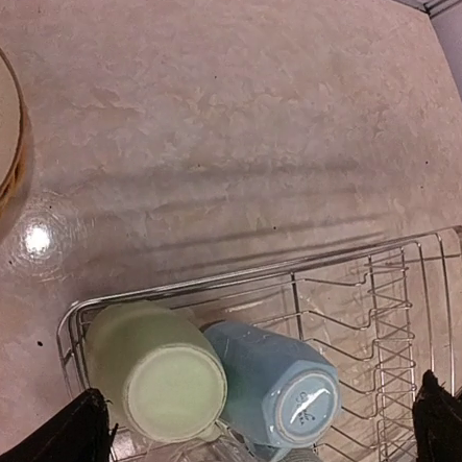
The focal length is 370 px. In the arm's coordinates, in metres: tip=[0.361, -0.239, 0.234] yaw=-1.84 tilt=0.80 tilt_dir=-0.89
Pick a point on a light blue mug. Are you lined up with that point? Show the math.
Light blue mug: at (283, 397)
Where the gripper would land, going straight down: (164, 358)
Error right in the image ≈ 0.066 m
Error up in the image ≈ -0.029 m
Image right, in the arm's axes = (cos(yaw), sin(yaw)) = (cos(-1.84), sin(-1.84)) = (-0.266, -0.964)
Image up, in the arm's axes = (-sin(yaw), cos(yaw)) = (0.964, -0.266)
Move = error right × image right + error up × image up = 0.066 × (-0.266, -0.964) + (-0.029) × (0.964, -0.266) = (-0.046, -0.056) m
Target = tip + move = (0.361, -0.239) + (-0.046, -0.056) = (0.315, -0.295) m
Length of the move = √((-0.046)² + (-0.056)²) = 0.072 m
Lined up (within 0.02 m)? 0.072 ≥ 0.02, so no
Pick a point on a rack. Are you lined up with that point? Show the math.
Rack: at (387, 309)
Where the gripper would land, going straight down: (164, 358)
Error right in the image ≈ 0.321 m
Error up in the image ≈ 0.002 m
Image right, in the arm's axes = (cos(yaw), sin(yaw)) = (cos(-1.84), sin(-1.84)) = (-0.266, -0.964)
Image up, in the arm's axes = (-sin(yaw), cos(yaw)) = (0.964, -0.266)
Move = error right × image right + error up × image up = 0.321 × (-0.266, -0.964) + 0.002 × (0.964, -0.266) = (-0.083, -0.310) m
Target = tip + move = (0.361, -0.239) + (-0.083, -0.310) = (0.278, -0.549) m
Length of the move = √((-0.083)² + (-0.310)²) = 0.321 m
Lined up (within 0.02 m)? 0.321 ≥ 0.02, so no
